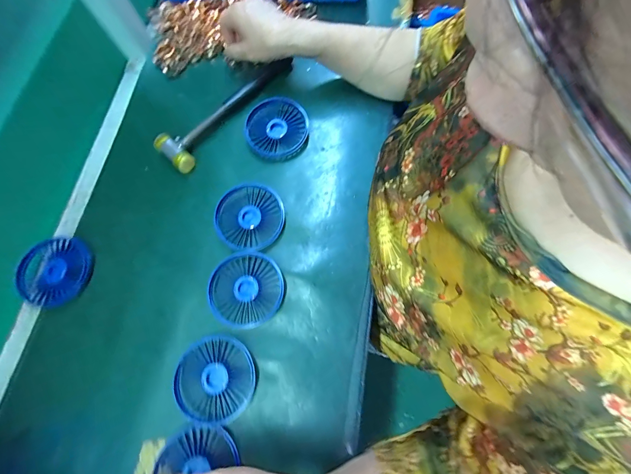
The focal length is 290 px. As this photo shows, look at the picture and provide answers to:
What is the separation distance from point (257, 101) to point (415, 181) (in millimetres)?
285

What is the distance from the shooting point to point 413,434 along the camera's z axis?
0.982 feet

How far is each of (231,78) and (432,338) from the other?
0.469 meters

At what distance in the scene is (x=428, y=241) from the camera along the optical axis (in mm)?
246

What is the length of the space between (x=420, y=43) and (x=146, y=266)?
450mm

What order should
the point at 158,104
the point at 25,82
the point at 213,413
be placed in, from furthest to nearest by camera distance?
the point at 25,82, the point at 158,104, the point at 213,413

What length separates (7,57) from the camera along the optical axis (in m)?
0.489

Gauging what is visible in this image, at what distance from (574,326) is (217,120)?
43.9cm

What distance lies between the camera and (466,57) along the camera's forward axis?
0.239 meters

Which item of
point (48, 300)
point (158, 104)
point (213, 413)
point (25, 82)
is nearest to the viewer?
point (213, 413)

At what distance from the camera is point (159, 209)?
0.394m

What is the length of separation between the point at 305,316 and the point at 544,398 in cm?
22.6

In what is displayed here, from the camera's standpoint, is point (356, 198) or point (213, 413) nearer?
point (213, 413)

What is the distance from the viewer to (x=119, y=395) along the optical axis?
0.333 meters

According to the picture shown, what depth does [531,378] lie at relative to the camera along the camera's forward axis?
168 mm

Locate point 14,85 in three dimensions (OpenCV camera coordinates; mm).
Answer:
(-504, -253, 483)

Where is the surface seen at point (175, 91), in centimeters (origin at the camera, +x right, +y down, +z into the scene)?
(-21.5, -22.4, 44.4)

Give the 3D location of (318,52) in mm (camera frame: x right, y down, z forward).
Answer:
(4, -243, 379)

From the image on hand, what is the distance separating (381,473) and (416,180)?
0.266 metres

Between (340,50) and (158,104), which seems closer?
(340,50)

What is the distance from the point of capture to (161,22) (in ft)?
1.569

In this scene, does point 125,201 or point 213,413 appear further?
point 125,201

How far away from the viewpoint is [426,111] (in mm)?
270
